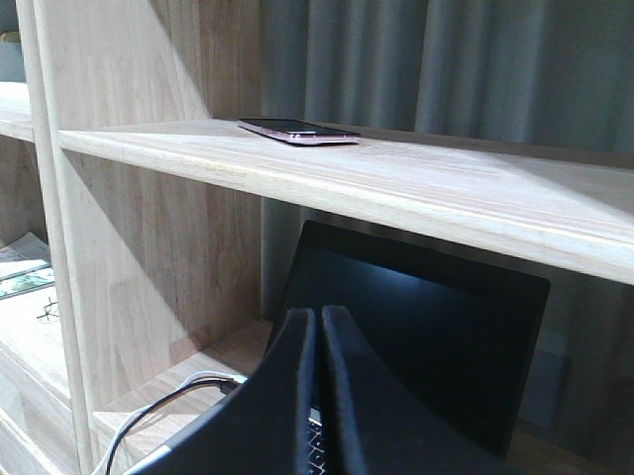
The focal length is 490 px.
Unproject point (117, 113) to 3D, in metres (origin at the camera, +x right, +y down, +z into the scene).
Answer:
(-0.218, -0.118, 0.536)

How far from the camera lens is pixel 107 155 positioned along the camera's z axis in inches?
17.26

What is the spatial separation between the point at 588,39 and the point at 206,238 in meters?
0.518

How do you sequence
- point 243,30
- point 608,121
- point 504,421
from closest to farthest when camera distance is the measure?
point 504,421 → point 608,121 → point 243,30

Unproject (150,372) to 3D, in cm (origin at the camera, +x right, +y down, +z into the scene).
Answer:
(-21.7, 19.7, 64.0)

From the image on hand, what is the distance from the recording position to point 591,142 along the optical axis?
550 millimetres

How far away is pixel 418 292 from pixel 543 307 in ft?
0.412

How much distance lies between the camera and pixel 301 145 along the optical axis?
1.468ft

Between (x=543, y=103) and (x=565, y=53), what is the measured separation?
5.6 cm

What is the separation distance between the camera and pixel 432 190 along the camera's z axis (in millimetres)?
294

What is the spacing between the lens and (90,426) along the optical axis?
0.596 m

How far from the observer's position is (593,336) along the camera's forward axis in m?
0.574

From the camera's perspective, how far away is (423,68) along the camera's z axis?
2.072ft

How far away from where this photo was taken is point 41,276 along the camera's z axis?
932 millimetres

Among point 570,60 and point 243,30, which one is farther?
point 243,30

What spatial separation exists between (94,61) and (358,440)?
530 mm

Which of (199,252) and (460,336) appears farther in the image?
(199,252)
